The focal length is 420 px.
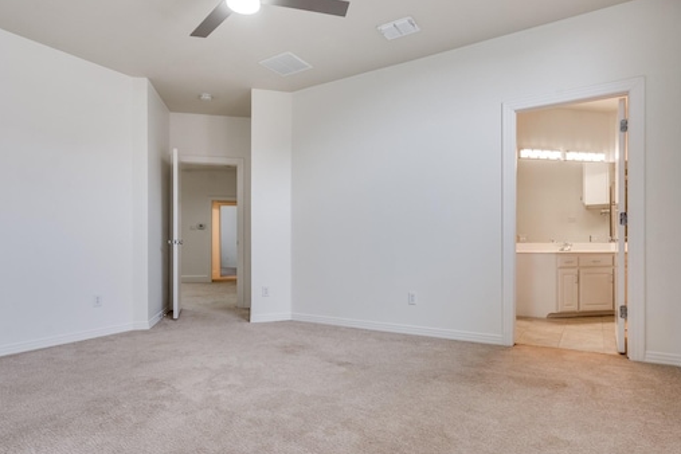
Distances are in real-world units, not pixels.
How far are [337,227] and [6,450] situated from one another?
321cm

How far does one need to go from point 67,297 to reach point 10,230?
75cm

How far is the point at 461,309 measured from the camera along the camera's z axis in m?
3.72

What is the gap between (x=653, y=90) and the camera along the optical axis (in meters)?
2.99

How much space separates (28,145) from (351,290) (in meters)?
3.17

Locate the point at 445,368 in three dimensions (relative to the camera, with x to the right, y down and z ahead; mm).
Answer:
(728, 985, 2875)

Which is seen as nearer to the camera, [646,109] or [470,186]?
[646,109]

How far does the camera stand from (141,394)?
2416mm

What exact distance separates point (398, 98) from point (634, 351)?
2.91 metres

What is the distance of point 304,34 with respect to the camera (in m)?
3.54

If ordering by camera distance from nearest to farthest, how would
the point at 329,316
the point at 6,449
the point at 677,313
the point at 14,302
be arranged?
the point at 6,449 → the point at 677,313 → the point at 14,302 → the point at 329,316

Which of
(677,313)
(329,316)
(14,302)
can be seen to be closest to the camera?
(677,313)

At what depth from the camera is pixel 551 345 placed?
353 cm

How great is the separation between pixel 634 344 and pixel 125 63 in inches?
197

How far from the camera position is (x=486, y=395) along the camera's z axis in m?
2.35

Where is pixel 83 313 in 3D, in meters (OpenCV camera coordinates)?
(-2.42, 0.82, 3.95)

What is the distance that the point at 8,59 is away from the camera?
11.4 feet

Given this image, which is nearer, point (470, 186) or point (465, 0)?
point (465, 0)

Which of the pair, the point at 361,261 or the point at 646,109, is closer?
the point at 646,109

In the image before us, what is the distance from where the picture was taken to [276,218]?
4775 millimetres

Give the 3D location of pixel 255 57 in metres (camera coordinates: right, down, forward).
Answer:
(-0.79, -1.58, 3.97)

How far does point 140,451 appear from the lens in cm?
173

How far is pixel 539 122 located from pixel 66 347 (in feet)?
19.3
